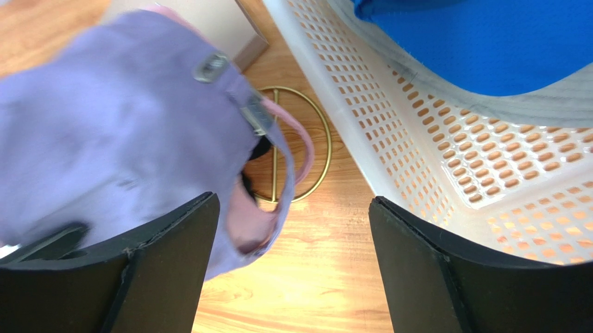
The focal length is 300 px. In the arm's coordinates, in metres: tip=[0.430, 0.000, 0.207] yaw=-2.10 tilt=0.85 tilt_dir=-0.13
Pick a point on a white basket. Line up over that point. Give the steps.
White basket: pixel (487, 175)
Going straight down, the gripper lands at: (366, 161)
Error right in the image ≈ 0.112 m
Error up in the image ≈ -0.007 m
Image right, in the arm's axes = (cos(yaw), sin(yaw)) = (cos(-2.10), sin(-2.10)) = (-0.505, -0.863)
Image up, in the arm's axes = (-sin(yaw), cos(yaw)) = (0.863, -0.505)
Move = error right * image right + error up * image up = 0.112 * (-0.505, -0.863) + (-0.007) * (0.863, -0.505) = (-0.063, -0.093) m
New position = tip + move = (0.430, 0.000) + (-0.063, -0.093) = (0.367, -0.093) m
Length of the move = sqrt((-0.063)^2 + (-0.093)^2) = 0.112 m
Lined up before moving (within 0.02 m)? 0.112 >= 0.02, so no
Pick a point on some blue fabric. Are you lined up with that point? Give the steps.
Blue fabric: pixel (503, 46)
Going straight down, the gripper lands at: (366, 161)
Error right in the image ≈ 0.106 m
Error up in the image ≈ 0.092 m
Image right, in the arm's axes = (cos(yaw), sin(yaw)) = (cos(-2.10), sin(-2.10)) = (-0.505, -0.863)
Image up, in the arm's axes = (-sin(yaw), cos(yaw)) = (0.863, -0.505)
Move = error right * image right + error up * image up = 0.106 * (-0.505, -0.863) + 0.092 * (0.863, -0.505) = (0.026, -0.138) m
New position = tip + move = (0.430, 0.000) + (0.026, -0.138) = (0.456, -0.138) m
Length of the move = sqrt(0.026^2 + (-0.138)^2) = 0.140 m
Lined up (within 0.02 m)? 0.140 >= 0.02, so no
